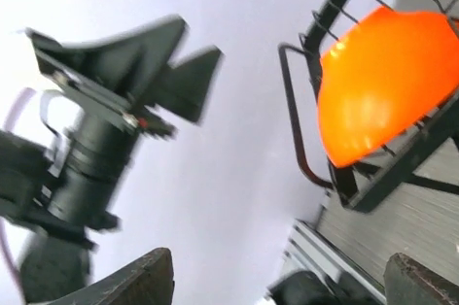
**Question:** Verify: width of the unloaded orange bowl at (399, 64) > 16 cm?
**Answer:** Nope

**Question:** Tell me how far into the scene the unloaded orange bowl at (399, 64) sits, measured from the camera.
**Answer:** 21.1 cm

